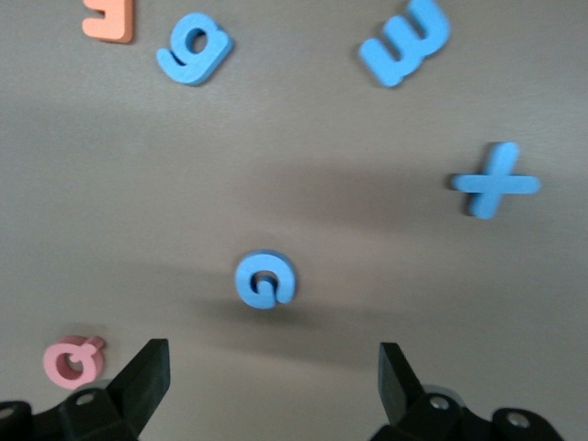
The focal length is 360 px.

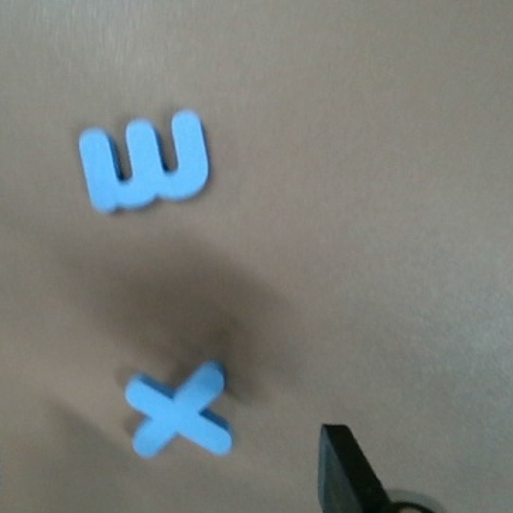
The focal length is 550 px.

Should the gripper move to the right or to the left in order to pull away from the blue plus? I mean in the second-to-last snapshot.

left

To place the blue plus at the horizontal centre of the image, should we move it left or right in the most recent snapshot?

right

